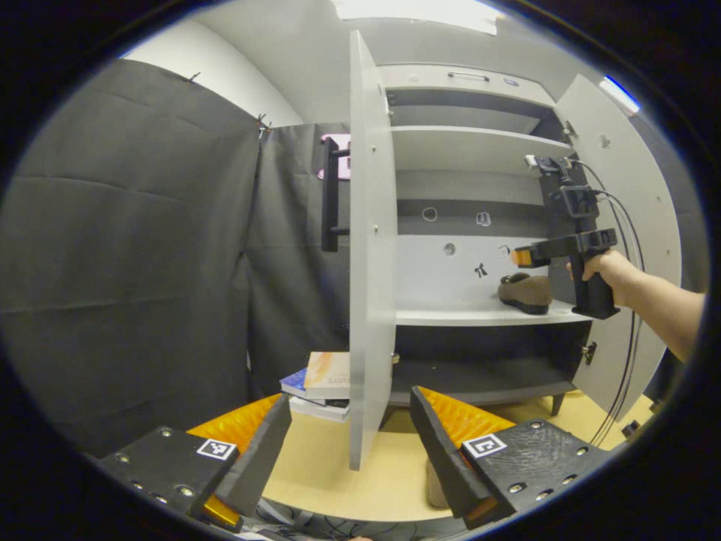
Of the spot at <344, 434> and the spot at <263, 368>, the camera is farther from the spot at <263, 368>.
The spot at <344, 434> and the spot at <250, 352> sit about 86.8 cm from each other.
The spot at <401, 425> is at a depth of 44.3 cm.
